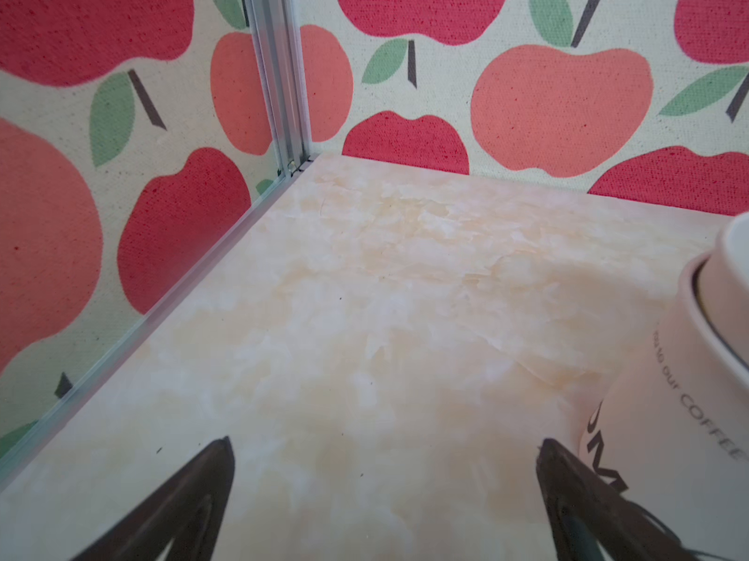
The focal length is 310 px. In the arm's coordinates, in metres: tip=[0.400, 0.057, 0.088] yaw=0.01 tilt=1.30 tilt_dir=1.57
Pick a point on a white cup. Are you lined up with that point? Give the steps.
White cup: pixel (707, 450)
Where the gripper would land, going straight down: (378, 521)
Offset right in the picture ≈ 0.099 m
Offset up in the picture ≈ 0.001 m
Picture right, in the arm's axes = (cos(yaw), sin(yaw)) = (cos(0.01), sin(0.01)) = (1.000, 0.010)
Picture up, in the arm's axes = (-sin(yaw), cos(yaw)) = (-0.010, 1.000)
Move = offset right × picture right + offset up × picture up = 0.099 × (1.000, 0.010) + 0.001 × (-0.010, 1.000) = (0.099, 0.002) m
Goal = tip + move = (0.400, 0.057) + (0.099, 0.002) = (0.499, 0.059) m
Length of the move = √(0.099² + 0.002²) = 0.099 m
Lined up (within 0.02 m)? 0.099 ≥ 0.02, so no
